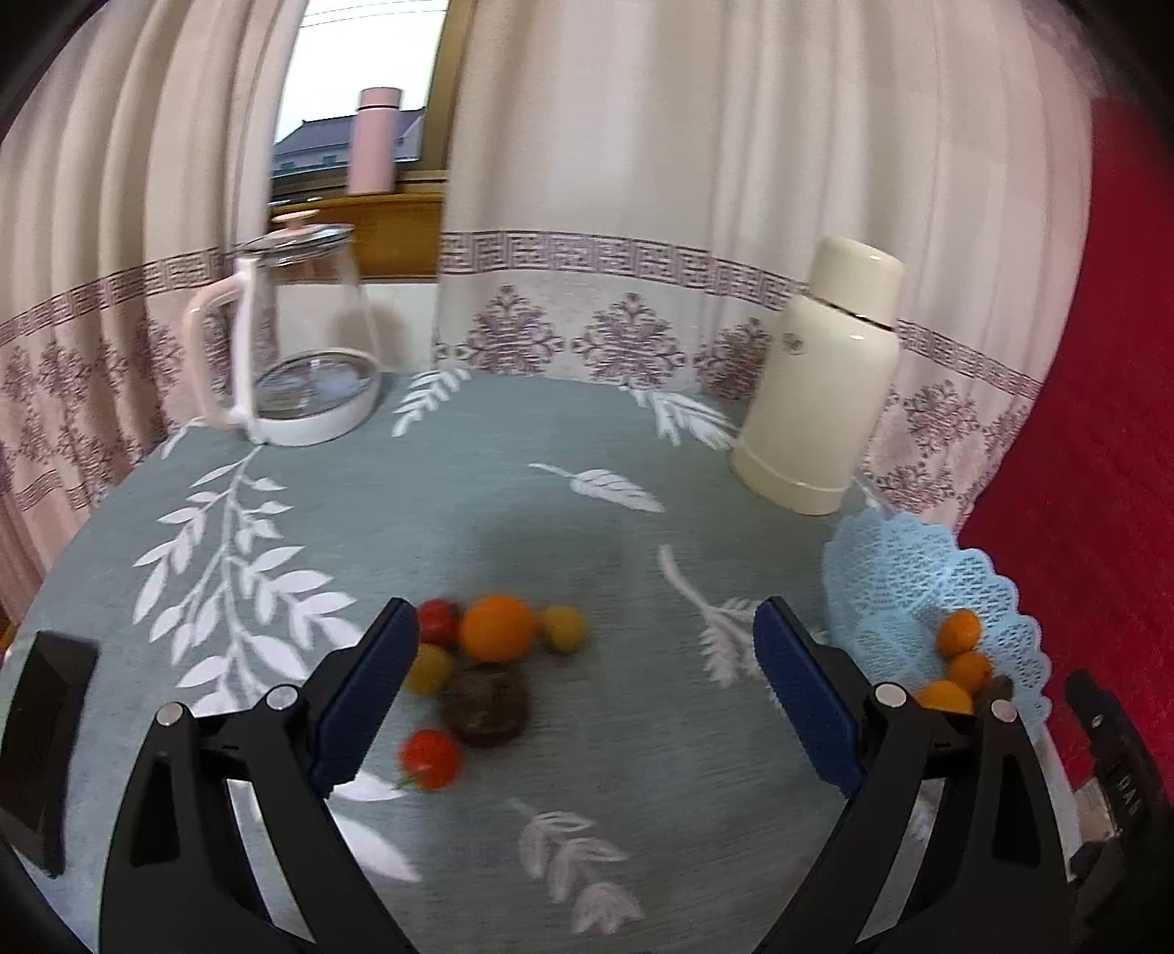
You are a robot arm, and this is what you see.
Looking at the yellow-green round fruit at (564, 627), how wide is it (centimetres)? 2.4 cm
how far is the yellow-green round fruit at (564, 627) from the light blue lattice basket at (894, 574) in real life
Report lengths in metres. 0.262 m
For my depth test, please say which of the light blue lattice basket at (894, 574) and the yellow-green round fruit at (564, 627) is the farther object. the light blue lattice basket
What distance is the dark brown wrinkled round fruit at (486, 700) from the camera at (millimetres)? 178 mm
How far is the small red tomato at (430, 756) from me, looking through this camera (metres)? 0.153 m
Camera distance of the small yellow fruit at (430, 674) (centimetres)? 19.0 cm
